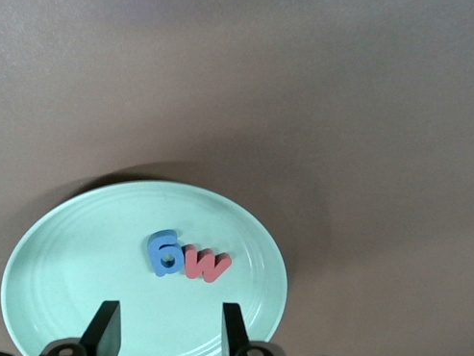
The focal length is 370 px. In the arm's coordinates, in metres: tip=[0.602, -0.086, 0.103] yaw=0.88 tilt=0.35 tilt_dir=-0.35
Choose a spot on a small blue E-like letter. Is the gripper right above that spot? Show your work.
Small blue E-like letter: pixel (166, 258)
Where the gripper would land: (160, 221)
Error right in the picture ~ 0.004 m
Error up in the picture ~ -0.029 m
Picture right, in the arm's axes = (cos(yaw), sin(yaw)) = (cos(0.88), sin(0.88)) = (0.637, 0.771)
Picture up, in the arm's axes = (-sin(yaw), cos(yaw)) = (-0.771, 0.637)
Move = error right * picture right + error up * picture up = 0.004 * (0.637, 0.771) + (-0.029) * (-0.771, 0.637) = (0.025, -0.015) m
New position = tip + move = (0.602, -0.086) + (0.025, -0.015) = (0.627, -0.101) m
Length of the move = sqrt(0.025**2 + (-0.015)**2) = 0.029 m
Lined up (within 0.02 m)? 0.029 >= 0.02, so no
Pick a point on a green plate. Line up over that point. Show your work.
Green plate: pixel (81, 258)
Where the gripper would land: (160, 221)
Error right in the picture ~ -0.057 m
Error up in the picture ~ -0.027 m
Picture right, in the arm's axes = (cos(yaw), sin(yaw)) = (cos(0.88), sin(0.88)) = (0.637, 0.771)
Picture up, in the arm's axes = (-sin(yaw), cos(yaw)) = (-0.771, 0.637)
Move = error right * picture right + error up * picture up = -0.057 * (0.637, 0.771) + (-0.027) * (-0.771, 0.637) = (-0.015, -0.061) m
New position = tip + move = (0.602, -0.086) + (-0.015, -0.061) = (0.587, -0.147) m
Length of the move = sqrt((-0.015)**2 + (-0.061)**2) = 0.063 m
Lined up before moving (within 0.02 m)? 0.063 >= 0.02, so no
